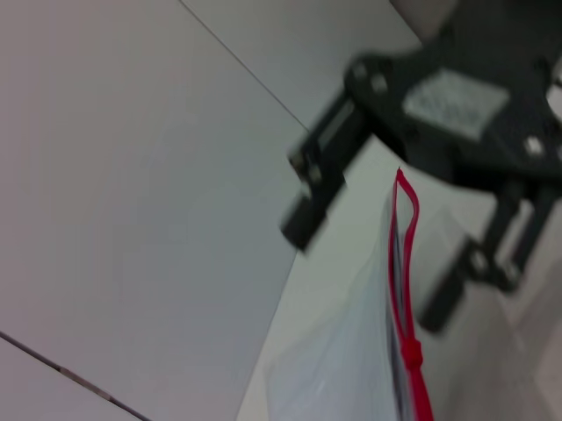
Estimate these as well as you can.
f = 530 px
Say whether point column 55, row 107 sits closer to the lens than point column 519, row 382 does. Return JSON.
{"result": false}
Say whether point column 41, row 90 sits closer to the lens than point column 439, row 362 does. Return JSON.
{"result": false}
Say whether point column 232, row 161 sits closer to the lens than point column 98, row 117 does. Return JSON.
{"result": false}
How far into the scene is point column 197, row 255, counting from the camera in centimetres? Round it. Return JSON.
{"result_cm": 60}
